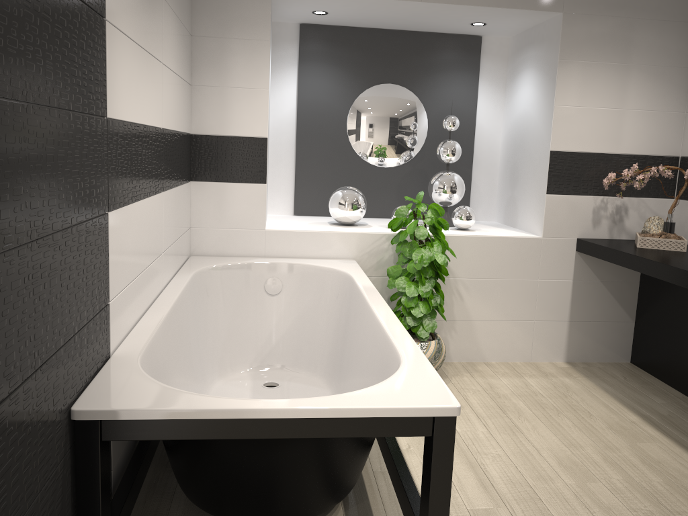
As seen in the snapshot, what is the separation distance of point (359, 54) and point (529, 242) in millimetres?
1831

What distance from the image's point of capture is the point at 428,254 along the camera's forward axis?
11.3 feet

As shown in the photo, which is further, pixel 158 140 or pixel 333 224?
pixel 333 224

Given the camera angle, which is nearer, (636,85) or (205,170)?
(205,170)

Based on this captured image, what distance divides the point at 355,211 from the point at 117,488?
2383mm

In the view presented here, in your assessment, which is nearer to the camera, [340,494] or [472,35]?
[340,494]

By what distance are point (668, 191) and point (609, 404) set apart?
59.6 inches

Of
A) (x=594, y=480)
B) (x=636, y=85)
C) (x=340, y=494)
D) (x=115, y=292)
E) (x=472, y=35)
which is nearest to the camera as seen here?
(x=115, y=292)

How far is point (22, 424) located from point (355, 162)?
3484 millimetres

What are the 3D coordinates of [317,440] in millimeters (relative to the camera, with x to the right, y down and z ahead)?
(-77, 586, 1729)

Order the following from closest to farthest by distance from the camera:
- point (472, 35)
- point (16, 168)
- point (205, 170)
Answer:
point (16, 168)
point (205, 170)
point (472, 35)

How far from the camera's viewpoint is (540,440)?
288 cm

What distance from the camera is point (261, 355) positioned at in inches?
139

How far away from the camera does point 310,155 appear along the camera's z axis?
443 cm

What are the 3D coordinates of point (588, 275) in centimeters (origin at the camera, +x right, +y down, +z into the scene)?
(162, 24, 394)

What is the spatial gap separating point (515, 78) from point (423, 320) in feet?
6.71

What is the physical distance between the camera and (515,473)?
2.57 meters

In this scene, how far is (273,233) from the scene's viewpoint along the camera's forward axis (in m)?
3.66

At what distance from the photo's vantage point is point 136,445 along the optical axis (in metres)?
2.26

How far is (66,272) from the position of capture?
1443 millimetres

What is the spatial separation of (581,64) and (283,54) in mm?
2033

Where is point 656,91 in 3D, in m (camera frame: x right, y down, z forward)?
(2.00, -0.94, 3.81)

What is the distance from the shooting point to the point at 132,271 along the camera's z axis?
213 centimetres
